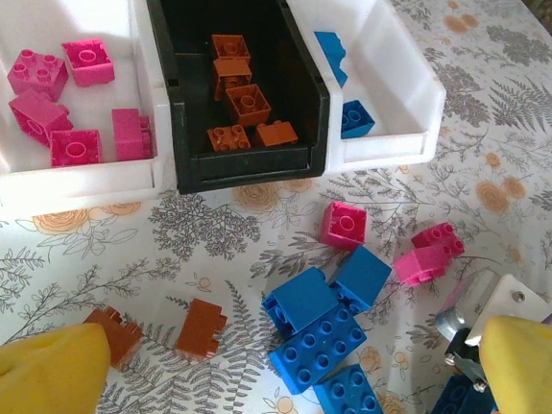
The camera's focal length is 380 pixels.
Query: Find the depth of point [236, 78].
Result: 0.341 meters or so.
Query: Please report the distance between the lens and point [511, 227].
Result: About 0.382 meters from the camera.
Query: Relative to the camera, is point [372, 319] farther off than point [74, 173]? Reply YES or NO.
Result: YES
